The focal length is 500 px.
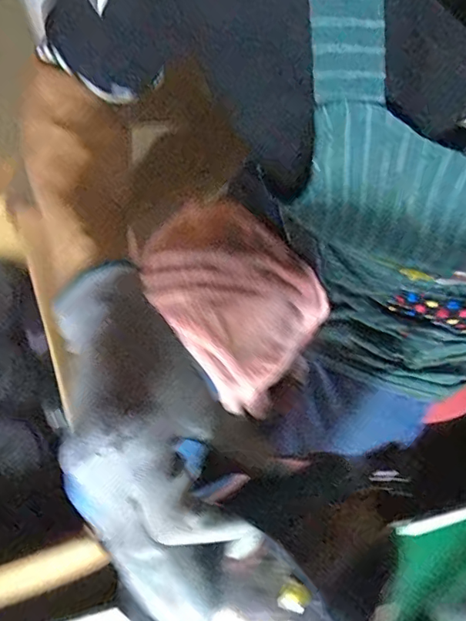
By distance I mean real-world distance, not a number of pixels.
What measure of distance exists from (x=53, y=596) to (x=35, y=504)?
0.500 feet

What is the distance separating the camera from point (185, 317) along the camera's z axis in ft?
1.534

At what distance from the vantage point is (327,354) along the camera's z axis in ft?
1.844

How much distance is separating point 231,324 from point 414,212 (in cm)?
22.0

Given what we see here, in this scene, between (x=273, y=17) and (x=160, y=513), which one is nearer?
(x=160, y=513)

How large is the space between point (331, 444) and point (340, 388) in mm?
61

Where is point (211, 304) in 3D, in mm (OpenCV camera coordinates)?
(-20, -5, 478)

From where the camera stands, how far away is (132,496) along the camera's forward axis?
0.741 ft

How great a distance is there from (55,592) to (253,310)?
0.398 meters

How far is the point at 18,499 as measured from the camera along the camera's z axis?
0.685 m

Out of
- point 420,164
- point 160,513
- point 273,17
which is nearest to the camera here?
point 160,513

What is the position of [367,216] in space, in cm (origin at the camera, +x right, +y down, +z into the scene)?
(9.1, -6.3, 34.3)

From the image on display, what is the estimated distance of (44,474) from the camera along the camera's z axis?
2.325 ft

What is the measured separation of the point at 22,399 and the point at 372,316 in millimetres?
530

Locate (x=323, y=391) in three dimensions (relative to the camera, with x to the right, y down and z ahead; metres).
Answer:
(0.097, 0.087, 0.536)

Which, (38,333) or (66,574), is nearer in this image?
(66,574)

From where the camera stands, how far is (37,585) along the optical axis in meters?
0.575

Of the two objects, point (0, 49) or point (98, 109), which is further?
point (0, 49)

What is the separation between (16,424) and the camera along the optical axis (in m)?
0.736

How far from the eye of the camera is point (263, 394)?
559 mm

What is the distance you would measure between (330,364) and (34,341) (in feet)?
1.599

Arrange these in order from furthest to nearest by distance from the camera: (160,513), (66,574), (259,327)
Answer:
(66,574)
(259,327)
(160,513)

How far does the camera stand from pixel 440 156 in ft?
0.850
